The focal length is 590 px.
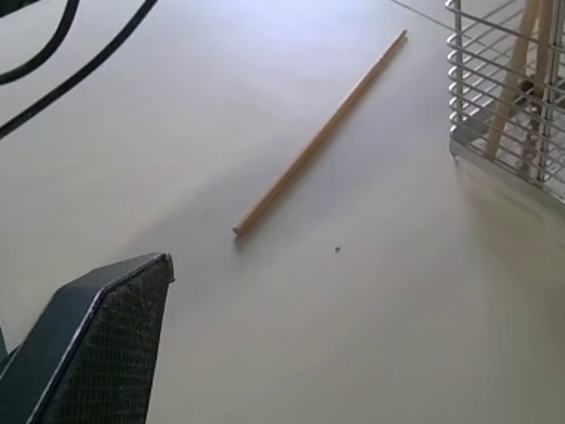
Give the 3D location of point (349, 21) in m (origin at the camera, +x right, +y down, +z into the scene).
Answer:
(0.056, -0.159, 0.493)

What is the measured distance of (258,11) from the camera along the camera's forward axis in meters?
0.541

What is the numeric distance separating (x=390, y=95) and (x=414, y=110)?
2.5 cm

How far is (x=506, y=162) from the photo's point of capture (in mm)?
330

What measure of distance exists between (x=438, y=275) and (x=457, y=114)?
0.091 m

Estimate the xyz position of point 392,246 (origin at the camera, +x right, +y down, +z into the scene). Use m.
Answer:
(0.060, 0.019, 0.318)

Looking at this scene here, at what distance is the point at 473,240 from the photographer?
0.307m

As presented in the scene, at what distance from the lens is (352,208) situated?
344 millimetres

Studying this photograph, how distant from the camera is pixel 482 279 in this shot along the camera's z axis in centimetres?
29.0

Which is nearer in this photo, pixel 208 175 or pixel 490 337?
pixel 490 337

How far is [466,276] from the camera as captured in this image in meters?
0.293

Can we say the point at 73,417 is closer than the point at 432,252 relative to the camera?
Yes

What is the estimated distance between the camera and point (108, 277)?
8.4 cm

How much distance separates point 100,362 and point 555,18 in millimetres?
247

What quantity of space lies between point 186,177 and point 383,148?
132 millimetres

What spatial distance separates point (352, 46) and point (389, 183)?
16.0 centimetres

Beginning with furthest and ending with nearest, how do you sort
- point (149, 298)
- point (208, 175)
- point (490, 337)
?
1. point (208, 175)
2. point (490, 337)
3. point (149, 298)

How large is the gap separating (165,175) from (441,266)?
19.8 centimetres

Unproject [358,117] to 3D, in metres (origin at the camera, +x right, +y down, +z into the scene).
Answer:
(0.052, -0.064, 0.400)

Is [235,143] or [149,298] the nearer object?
[149,298]

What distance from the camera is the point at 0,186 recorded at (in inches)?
17.01

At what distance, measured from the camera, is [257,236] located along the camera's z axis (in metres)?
0.345

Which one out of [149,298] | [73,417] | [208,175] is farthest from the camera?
[208,175]
